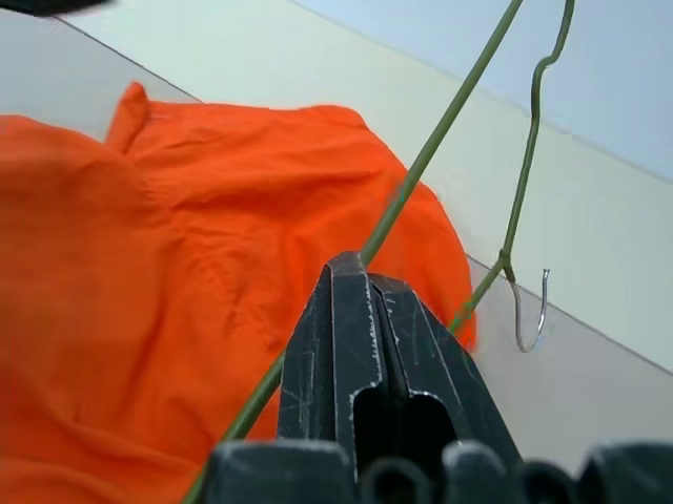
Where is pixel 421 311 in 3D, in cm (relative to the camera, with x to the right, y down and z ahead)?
(1.6, 1.0, 7.3)

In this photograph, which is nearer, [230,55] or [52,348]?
[52,348]

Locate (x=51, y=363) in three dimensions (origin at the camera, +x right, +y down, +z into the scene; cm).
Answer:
(-14.2, 5.7, 20.8)

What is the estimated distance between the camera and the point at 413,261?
289 millimetres

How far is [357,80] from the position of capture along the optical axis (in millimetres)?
507

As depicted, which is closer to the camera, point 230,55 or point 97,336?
point 97,336

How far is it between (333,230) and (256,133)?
0.12 m

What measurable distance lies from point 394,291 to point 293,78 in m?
0.47

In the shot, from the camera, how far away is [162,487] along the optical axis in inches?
7.24

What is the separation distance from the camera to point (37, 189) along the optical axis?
24.9 centimetres

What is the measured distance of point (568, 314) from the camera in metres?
0.34

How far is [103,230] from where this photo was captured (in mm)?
260

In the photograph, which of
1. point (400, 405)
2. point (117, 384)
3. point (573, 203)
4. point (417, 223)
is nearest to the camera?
point (400, 405)

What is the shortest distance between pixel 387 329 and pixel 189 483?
0.17 meters

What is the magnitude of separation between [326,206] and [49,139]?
18.8cm

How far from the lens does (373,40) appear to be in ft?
1.81

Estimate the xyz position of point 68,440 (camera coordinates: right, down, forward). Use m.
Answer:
(-0.121, 0.088, 0.190)

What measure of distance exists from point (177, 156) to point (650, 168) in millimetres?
532

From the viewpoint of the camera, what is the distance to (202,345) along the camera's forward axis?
0.23 m

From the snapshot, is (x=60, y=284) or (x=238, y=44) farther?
(x=238, y=44)

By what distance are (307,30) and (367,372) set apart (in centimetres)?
57.7

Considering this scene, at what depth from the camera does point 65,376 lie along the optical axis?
20.6cm

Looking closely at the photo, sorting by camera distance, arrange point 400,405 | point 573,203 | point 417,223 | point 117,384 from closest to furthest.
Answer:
1. point 400,405
2. point 117,384
3. point 417,223
4. point 573,203
